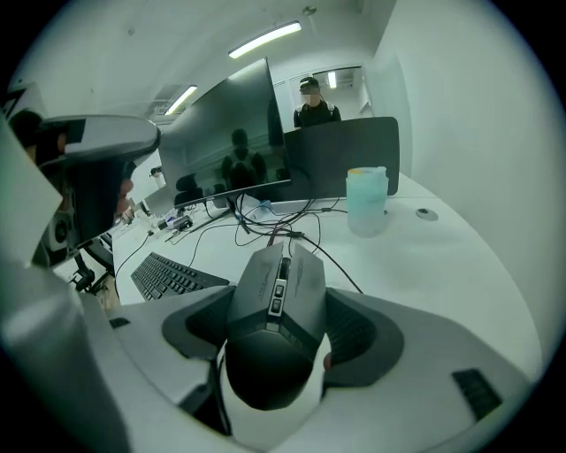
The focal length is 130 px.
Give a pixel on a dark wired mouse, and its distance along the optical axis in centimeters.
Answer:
[276, 297], 9.0 centimeters

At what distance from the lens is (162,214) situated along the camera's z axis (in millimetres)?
999

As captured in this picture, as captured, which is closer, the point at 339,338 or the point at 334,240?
the point at 339,338

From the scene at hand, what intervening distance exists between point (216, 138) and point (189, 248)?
0.369 meters

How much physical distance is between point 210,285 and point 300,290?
0.625 ft

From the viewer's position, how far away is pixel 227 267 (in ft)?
0.925

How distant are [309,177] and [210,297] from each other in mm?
433

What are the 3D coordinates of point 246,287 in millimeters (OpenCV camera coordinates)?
(-29, 50, 97)

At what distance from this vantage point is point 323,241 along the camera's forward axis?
285 mm

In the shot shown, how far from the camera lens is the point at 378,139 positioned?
0.953 ft

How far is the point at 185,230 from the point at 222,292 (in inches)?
24.72

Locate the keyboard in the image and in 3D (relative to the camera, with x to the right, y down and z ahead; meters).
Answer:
[172,276], at (-0.253, 0.120, 0.243)

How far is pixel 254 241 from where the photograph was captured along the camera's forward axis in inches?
13.79

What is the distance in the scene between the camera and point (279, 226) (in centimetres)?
37.9

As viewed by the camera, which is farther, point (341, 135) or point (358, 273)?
point (341, 135)

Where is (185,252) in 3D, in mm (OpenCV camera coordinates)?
(-327, 96, 383)

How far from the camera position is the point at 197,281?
0.719 feet

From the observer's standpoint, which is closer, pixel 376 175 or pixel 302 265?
pixel 302 265

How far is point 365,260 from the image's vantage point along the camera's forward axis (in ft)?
0.696
